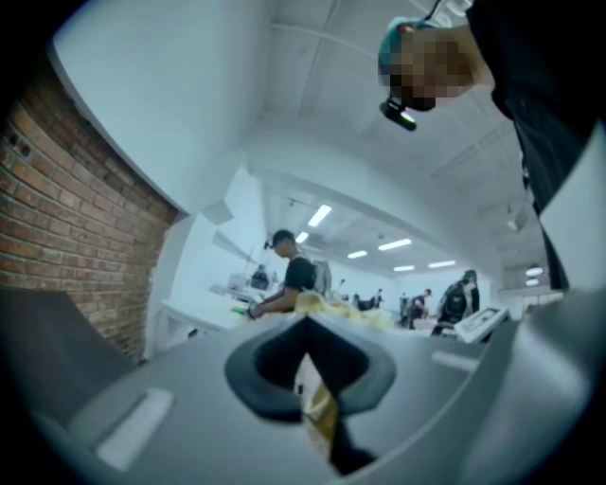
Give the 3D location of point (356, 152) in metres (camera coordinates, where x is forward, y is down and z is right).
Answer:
(1.609, -1.178, 0.677)

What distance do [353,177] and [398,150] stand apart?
3.909 ft

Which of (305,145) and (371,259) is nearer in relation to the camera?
(305,145)

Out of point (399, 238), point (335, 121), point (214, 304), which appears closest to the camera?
point (214, 304)

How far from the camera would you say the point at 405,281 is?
5270mm

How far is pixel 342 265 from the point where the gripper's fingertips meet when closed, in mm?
5630

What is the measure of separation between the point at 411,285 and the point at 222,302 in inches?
258.06

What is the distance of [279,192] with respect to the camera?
330.9 centimetres

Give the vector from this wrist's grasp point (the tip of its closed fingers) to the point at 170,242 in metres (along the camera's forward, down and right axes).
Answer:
(0.728, -0.051, -1.006)

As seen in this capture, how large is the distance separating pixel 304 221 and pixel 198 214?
3.67 m

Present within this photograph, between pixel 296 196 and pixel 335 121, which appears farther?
pixel 296 196

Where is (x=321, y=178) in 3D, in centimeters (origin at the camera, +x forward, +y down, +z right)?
(138.5, -65.9, 17.6)

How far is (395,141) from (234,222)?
266.1 cm

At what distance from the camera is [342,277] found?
537.4 cm

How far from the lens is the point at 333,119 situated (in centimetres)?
160.6

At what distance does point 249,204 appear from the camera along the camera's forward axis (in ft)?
7.83

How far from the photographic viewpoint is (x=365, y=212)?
1.64m

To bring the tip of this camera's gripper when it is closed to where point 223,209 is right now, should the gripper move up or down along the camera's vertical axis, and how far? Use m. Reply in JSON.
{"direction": "up", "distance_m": 0.339}

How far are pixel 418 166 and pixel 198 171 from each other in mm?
3101

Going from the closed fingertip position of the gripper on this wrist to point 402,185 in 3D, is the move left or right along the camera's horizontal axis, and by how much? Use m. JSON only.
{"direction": "right", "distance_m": 1.396}

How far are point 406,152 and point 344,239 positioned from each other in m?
3.43

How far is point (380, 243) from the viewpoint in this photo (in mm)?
4483

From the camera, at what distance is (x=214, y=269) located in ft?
6.56

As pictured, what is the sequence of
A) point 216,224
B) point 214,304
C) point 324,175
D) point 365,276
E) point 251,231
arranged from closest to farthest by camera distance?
point 214,304 < point 216,224 < point 324,175 < point 251,231 < point 365,276

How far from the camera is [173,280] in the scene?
0.79 m

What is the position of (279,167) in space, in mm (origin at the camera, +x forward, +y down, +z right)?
(1303, -747, -242)
